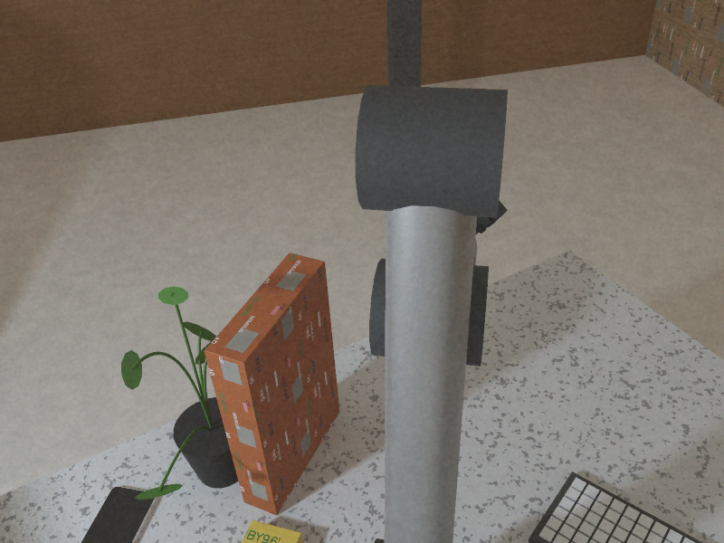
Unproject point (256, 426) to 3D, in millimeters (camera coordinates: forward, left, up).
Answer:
(844, 130, -191)

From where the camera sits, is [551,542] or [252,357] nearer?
[252,357]

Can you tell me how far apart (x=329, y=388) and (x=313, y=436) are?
2.95 inches

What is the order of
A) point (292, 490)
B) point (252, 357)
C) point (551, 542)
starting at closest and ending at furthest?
point (252, 357), point (551, 542), point (292, 490)

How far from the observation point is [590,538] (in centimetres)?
90.4

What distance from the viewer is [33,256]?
2.71m

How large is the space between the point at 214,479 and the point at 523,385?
1.688 feet

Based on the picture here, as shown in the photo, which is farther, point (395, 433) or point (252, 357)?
point (252, 357)

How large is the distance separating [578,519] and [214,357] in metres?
0.53

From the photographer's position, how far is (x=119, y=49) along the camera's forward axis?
3356 millimetres

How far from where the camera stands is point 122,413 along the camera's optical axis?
2056 millimetres

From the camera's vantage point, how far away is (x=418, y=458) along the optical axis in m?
0.61

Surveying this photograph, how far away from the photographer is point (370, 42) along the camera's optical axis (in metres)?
3.61

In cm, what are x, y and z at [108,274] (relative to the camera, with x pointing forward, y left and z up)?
(259.3, 96.2, -1.2)

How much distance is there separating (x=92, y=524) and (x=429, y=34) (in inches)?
127.16

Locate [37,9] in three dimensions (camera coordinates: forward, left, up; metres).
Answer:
(3.171, 1.503, 1.214)

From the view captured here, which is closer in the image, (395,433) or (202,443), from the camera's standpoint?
(395,433)

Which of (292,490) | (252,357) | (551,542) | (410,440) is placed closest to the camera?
(410,440)

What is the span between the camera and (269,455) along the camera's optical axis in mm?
894

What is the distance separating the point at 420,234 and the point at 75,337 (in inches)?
82.90

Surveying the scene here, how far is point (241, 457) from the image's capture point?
2.978 feet

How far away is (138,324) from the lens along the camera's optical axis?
236.4 centimetres

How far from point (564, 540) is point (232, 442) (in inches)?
17.90
